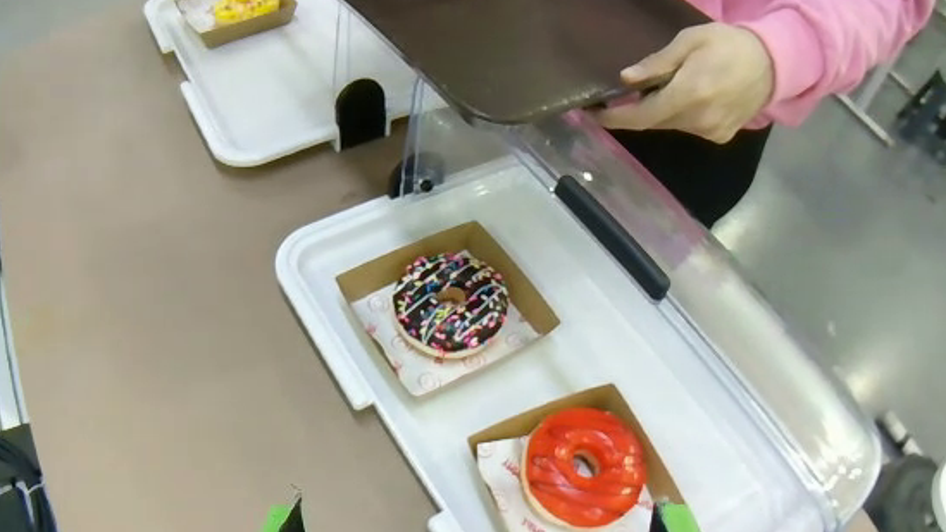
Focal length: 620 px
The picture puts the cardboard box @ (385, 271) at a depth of 522 millimeters.
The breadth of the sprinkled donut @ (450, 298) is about 91 millimeters.
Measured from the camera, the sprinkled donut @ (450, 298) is 498 millimeters away.
